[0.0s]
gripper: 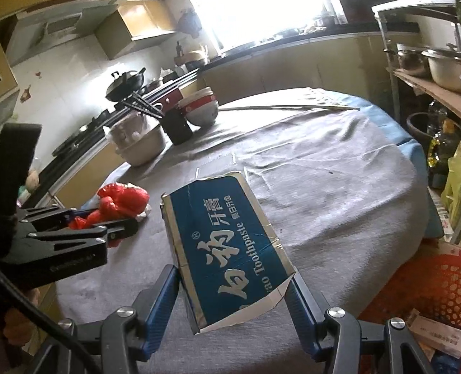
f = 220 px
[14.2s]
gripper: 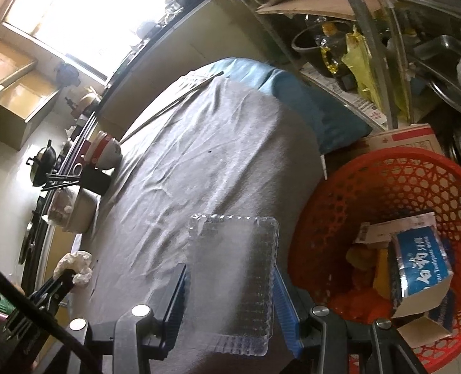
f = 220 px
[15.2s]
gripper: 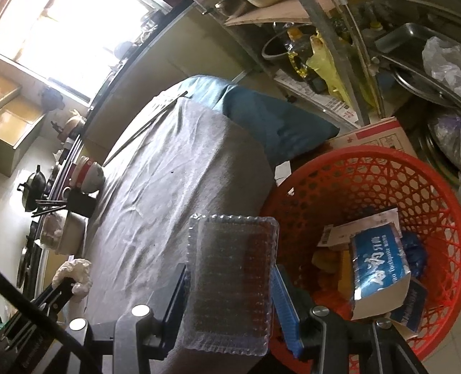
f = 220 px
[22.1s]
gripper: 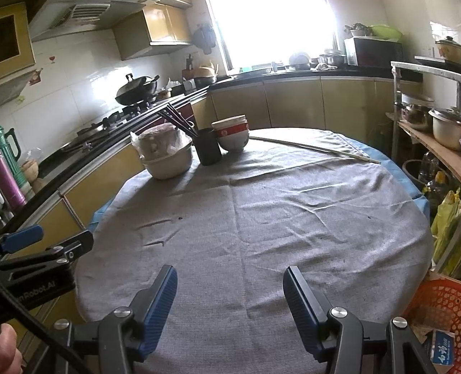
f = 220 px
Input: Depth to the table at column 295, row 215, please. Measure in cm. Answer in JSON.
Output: {"estimate_cm": 40.2}
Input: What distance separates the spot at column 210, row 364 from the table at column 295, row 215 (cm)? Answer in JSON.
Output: {"estimate_cm": 29.5}
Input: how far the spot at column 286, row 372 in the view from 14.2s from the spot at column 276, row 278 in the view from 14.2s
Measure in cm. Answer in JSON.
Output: {"estimate_cm": 17.6}
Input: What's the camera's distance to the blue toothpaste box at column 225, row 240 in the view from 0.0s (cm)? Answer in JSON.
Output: {"estimate_cm": 11.3}
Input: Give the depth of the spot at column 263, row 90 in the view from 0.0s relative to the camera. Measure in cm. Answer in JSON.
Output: {"estimate_cm": 152.1}
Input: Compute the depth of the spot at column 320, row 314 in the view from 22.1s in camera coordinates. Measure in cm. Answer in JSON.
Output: {"estimate_cm": 7.1}
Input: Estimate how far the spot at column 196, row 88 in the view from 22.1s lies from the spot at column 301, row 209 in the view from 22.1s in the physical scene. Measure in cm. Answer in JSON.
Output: {"estimate_cm": 164.6}
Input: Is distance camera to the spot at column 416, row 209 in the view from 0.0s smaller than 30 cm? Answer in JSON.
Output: {"estimate": true}
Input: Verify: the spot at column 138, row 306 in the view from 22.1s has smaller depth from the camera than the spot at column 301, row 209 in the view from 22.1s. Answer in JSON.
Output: {"estimate": true}
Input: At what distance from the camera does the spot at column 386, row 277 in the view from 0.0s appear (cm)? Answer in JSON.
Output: {"estimate_cm": 15.4}
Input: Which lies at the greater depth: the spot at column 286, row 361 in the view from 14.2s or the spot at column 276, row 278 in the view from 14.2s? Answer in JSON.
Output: {"estimate": "spot at column 286, row 361 in the view from 14.2s"}
